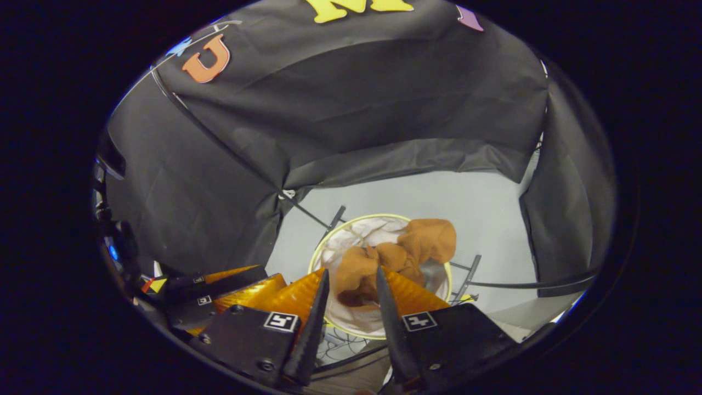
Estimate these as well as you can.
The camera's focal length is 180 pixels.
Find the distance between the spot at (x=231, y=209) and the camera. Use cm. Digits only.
93.8
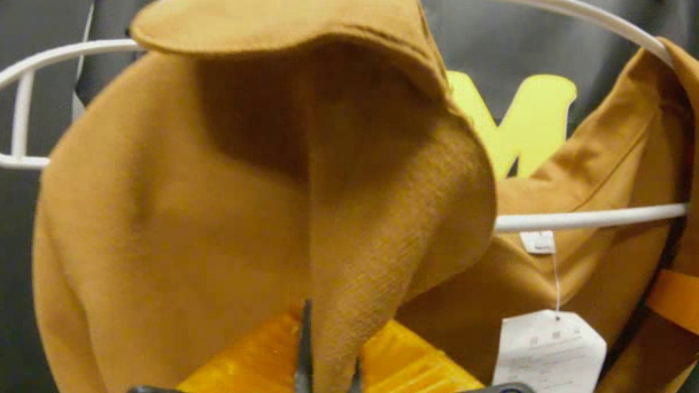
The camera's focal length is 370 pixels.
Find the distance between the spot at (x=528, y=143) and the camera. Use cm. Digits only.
62.9
